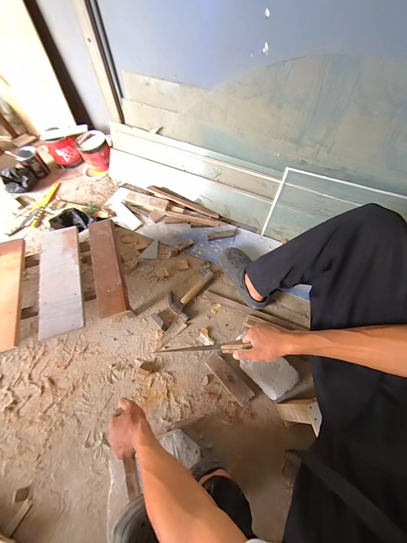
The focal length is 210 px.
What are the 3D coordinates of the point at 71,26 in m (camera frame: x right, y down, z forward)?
(-0.508, -0.943, 0.757)

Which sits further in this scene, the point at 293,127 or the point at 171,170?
the point at 171,170

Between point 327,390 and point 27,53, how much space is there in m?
1.654

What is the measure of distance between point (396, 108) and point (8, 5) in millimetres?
1424

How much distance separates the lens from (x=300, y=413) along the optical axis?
0.554 m

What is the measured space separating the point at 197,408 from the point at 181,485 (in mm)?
392

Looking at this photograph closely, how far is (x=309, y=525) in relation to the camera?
30.5cm

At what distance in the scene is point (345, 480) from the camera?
322 millimetres

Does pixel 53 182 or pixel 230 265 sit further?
pixel 53 182

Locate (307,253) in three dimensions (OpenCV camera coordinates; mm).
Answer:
(266, -49, 536)

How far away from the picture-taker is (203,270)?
2.943ft

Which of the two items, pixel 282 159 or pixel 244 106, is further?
pixel 282 159

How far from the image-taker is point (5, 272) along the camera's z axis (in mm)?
624

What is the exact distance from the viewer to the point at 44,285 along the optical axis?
61.5cm

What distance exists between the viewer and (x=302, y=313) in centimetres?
82.9

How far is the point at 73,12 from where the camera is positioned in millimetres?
708

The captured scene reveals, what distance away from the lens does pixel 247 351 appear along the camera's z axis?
0.469m

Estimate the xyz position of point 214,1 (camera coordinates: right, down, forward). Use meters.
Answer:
(0.035, -0.869, 0.633)

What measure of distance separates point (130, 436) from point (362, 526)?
438 millimetres

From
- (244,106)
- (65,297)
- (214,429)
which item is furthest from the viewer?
(244,106)

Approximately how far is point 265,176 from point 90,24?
0.848 metres

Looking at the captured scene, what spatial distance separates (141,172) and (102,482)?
1.179 meters

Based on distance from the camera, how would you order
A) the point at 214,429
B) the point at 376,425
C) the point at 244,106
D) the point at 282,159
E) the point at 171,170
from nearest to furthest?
the point at 376,425 < the point at 214,429 < the point at 244,106 < the point at 282,159 < the point at 171,170
